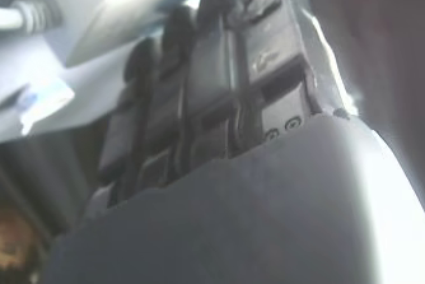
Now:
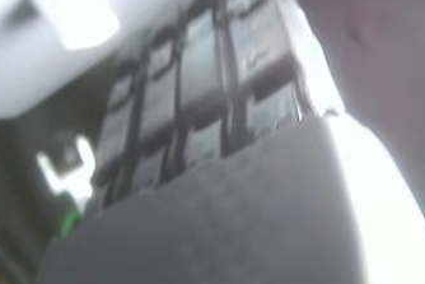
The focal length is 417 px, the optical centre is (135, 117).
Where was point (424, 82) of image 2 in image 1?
out of view
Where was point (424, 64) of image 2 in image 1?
out of view
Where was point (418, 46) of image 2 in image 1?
out of view
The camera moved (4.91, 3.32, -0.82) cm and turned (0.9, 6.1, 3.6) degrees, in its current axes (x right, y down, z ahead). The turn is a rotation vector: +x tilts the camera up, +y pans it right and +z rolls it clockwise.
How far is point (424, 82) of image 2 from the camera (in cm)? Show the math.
Same point in image 1: out of view, so can't triangulate
Estimated depth ≈ 66.2 cm
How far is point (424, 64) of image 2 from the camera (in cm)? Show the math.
Same point in image 1: out of view, so can't triangulate
Estimated depth ≈ 65.8 cm
